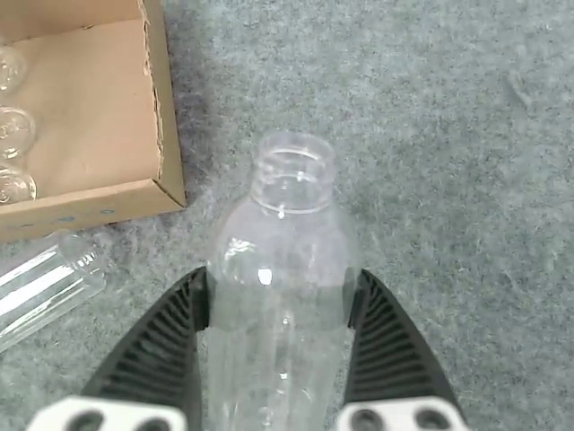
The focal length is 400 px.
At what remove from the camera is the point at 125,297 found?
0.247 m

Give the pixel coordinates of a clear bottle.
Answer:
(283,251)

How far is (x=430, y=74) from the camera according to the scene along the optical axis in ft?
0.839

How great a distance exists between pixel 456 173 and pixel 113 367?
0.215m

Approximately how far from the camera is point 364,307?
0.117 metres

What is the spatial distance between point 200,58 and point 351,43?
0.329ft

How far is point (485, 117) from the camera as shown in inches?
9.76

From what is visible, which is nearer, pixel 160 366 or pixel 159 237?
pixel 160 366

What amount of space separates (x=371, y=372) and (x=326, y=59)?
0.719 ft

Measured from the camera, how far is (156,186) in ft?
0.661

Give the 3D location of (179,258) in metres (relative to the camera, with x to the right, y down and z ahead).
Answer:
(-0.071, 0.026, 0.249)

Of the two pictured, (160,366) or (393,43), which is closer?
(160,366)

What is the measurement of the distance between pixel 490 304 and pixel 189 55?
0.243 m

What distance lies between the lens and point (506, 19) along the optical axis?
0.850ft

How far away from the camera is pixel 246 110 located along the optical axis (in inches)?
10.28

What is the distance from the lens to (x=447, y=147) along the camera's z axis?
0.246m

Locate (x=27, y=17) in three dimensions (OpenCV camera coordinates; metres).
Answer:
(-0.177, -0.131, 0.265)
